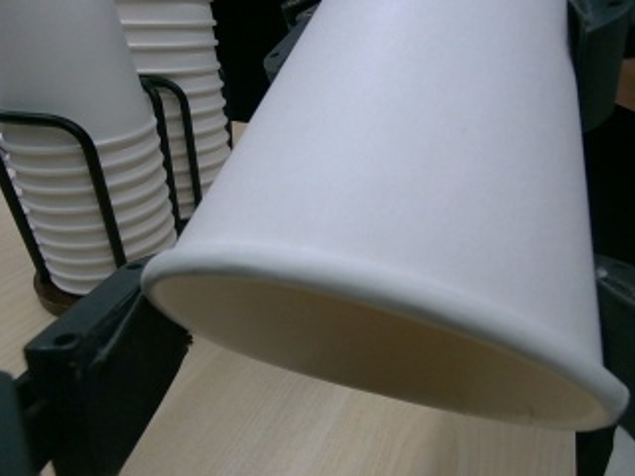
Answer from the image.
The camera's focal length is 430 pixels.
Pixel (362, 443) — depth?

Roughly 203 millimeters.

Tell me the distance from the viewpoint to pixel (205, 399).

Roughly 227 millimeters.

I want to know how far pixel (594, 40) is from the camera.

Roughly 85 millimeters.

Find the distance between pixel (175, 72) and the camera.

Roughly 309 millimeters.

